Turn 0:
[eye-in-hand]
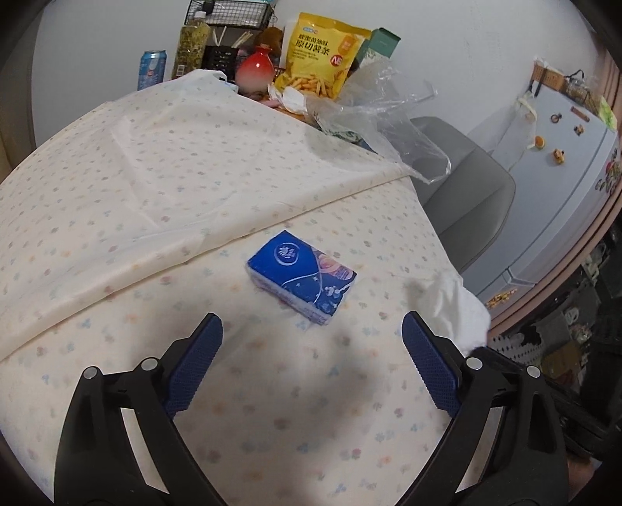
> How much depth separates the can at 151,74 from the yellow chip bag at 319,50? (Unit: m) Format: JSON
{"result_m": 0.142}
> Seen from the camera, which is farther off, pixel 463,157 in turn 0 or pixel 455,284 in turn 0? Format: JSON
{"result": "pixel 463,157 in turn 0"}
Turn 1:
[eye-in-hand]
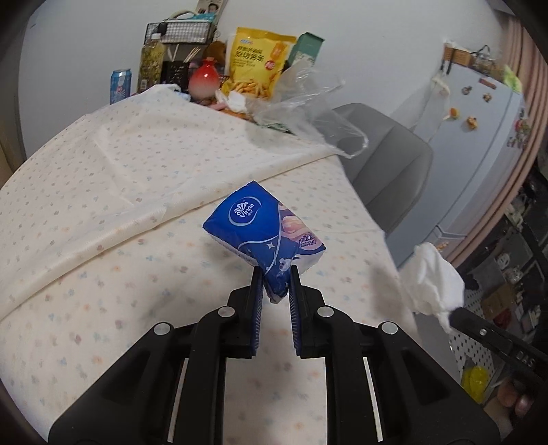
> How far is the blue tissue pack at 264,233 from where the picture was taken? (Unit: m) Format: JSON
{"result_m": 0.125}
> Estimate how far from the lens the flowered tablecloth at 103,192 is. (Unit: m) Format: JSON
{"result_m": 0.199}
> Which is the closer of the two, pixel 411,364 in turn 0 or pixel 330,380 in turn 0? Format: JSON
{"result": "pixel 330,380 in turn 0"}
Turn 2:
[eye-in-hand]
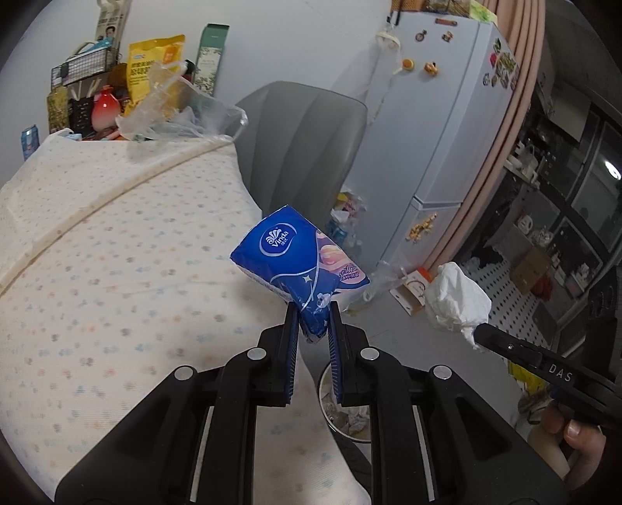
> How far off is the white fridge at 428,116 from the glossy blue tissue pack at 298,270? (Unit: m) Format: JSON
{"result_m": 0.937}
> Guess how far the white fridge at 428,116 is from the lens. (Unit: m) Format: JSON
{"result_m": 0.747}
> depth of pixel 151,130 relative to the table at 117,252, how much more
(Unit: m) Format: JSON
{"result_m": 0.101}
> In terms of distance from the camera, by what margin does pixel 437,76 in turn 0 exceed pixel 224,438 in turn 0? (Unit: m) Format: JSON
{"result_m": 0.562}
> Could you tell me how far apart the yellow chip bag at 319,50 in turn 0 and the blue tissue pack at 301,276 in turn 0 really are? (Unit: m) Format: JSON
{"result_m": 0.621}
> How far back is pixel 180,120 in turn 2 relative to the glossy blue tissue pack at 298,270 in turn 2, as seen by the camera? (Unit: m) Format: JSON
{"result_m": 0.280}
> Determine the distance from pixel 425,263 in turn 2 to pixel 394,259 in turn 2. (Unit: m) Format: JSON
{"result_m": 0.399}
